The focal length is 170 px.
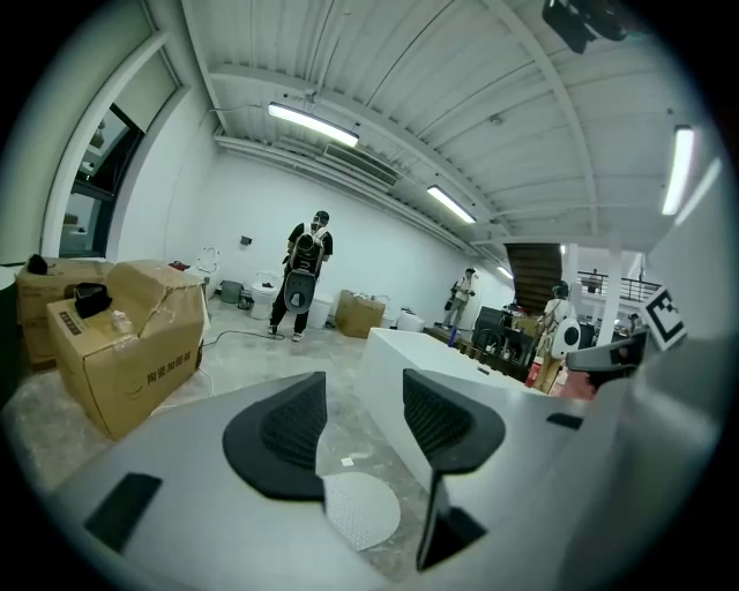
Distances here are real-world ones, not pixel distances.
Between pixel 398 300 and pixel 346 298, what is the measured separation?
1424 millimetres

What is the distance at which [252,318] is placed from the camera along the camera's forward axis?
7.101 ft

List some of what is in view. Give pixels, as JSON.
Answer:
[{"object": "mat", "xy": [360, 510]}]

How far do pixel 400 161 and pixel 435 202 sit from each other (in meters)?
1.225

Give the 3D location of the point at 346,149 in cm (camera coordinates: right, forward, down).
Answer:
(-28.0, 214.3, -207.3)

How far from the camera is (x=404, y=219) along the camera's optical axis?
3639 mm

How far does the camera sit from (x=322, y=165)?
2.398m

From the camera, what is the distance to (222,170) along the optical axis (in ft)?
6.933

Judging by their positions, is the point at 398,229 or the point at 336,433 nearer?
the point at 336,433

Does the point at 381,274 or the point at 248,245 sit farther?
the point at 381,274

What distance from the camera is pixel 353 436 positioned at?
0.875 m

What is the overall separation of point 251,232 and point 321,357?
2.367m

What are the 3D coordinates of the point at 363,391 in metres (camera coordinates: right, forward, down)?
(-0.023, 1.274, 0.817)

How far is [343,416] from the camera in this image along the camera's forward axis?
3.402 feet

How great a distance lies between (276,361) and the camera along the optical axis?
4.650 ft

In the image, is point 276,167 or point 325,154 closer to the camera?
point 325,154

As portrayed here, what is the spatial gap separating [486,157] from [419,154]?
878 millimetres

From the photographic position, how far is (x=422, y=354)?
1087 millimetres
